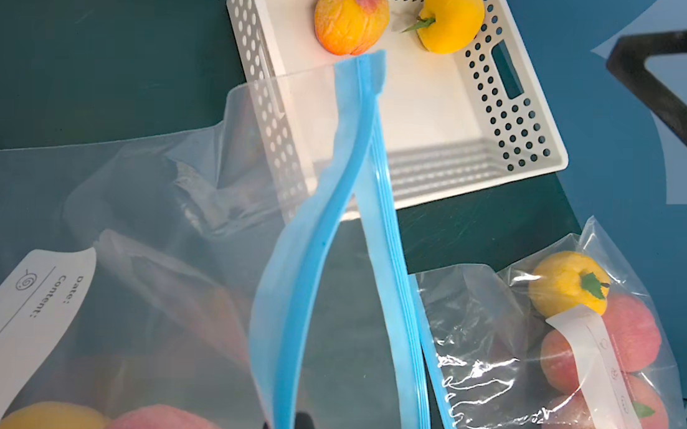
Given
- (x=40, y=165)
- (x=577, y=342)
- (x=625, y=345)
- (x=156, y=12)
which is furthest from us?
(x=625, y=345)

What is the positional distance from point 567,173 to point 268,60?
0.488 meters

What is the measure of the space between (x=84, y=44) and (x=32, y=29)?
0.038 meters

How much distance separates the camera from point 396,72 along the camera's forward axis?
1.619ft

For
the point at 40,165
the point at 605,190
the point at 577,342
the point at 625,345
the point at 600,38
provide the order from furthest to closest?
the point at 605,190, the point at 600,38, the point at 625,345, the point at 577,342, the point at 40,165

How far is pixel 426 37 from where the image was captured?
1.674 feet

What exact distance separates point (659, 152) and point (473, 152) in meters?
0.229

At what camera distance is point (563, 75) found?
2.005 feet

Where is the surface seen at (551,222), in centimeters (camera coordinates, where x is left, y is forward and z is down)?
(-26.3, 58.6, 0.7)

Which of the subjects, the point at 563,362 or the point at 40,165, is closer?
the point at 40,165

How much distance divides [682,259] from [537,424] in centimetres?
31.0

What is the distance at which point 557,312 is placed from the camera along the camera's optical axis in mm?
466

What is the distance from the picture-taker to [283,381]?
0.088m

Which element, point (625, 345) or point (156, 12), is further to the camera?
point (625, 345)

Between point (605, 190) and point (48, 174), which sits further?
point (605, 190)

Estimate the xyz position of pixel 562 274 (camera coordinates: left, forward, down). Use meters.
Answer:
(-0.226, 0.484, 0.056)

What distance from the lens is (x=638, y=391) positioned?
18.20 inches

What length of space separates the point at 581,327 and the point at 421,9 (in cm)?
36.2

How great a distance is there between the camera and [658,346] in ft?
1.634

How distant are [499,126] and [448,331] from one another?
24.9cm

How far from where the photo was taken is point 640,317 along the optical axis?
1.608ft

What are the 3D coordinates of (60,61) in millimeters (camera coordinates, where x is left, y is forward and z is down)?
(226, 297, -113)

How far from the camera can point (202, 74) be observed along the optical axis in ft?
1.183
